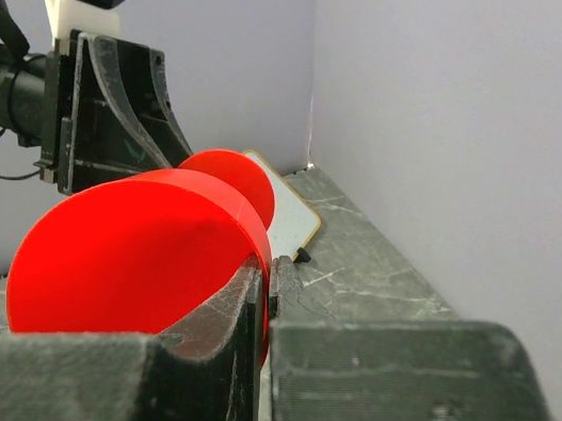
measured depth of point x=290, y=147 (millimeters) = 982
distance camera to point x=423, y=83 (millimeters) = 623
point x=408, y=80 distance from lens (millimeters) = 648
